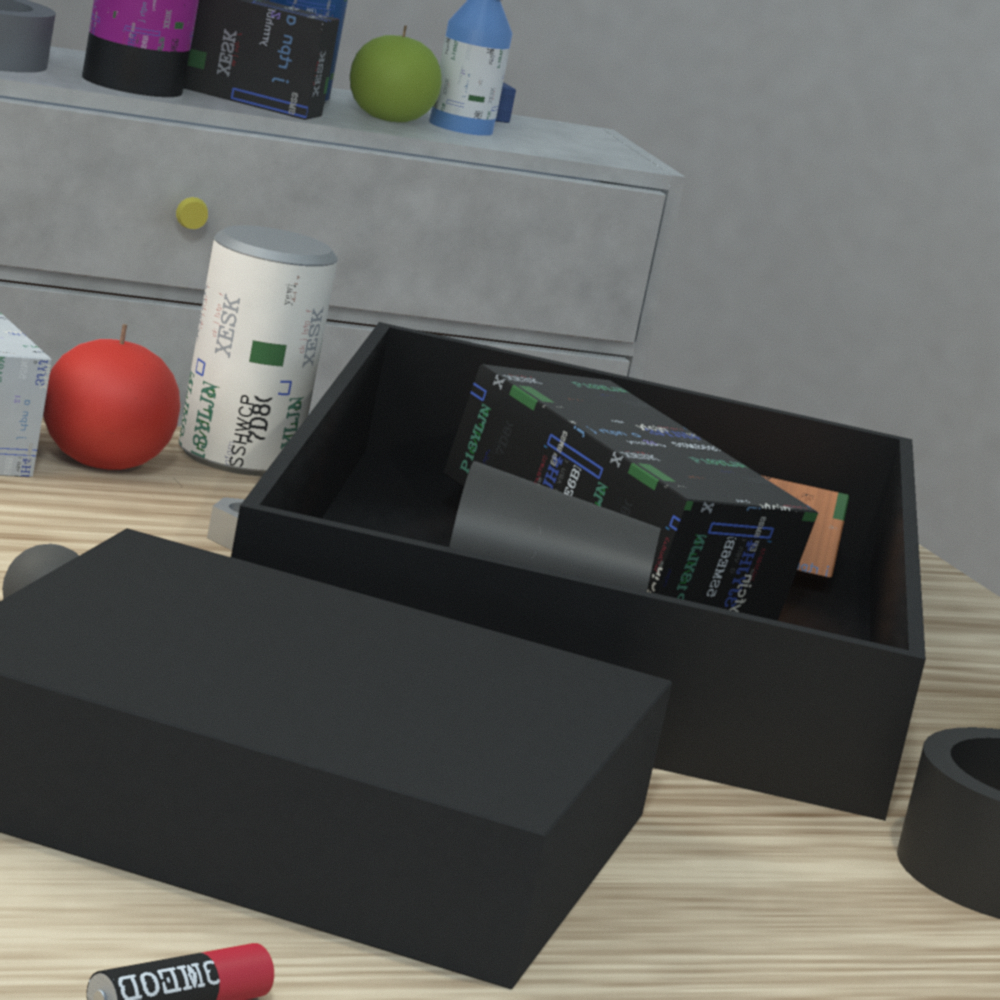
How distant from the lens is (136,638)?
1.202m

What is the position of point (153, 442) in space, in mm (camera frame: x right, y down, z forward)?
(-177, -29, 1603)

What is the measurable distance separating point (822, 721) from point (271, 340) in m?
0.431

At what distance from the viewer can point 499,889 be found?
43.37 inches

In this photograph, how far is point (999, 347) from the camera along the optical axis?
3.882 meters

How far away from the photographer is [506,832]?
3.597ft

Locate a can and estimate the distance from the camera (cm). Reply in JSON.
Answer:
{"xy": [256, 346], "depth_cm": 163.7}

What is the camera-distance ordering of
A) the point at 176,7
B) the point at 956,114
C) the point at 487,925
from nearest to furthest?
the point at 487,925, the point at 176,7, the point at 956,114

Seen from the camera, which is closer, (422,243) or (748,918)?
(748,918)

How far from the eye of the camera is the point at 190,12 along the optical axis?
2.678m

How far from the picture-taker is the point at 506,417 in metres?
1.608

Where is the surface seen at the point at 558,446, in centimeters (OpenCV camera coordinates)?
(2.9, -2.7, 157.7)

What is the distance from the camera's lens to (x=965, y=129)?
3858 millimetres

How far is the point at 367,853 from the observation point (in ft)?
3.650

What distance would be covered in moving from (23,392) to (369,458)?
237mm

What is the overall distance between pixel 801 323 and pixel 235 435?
2413 millimetres

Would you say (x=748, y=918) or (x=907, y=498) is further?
(x=907, y=498)

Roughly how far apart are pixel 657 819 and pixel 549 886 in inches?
6.99
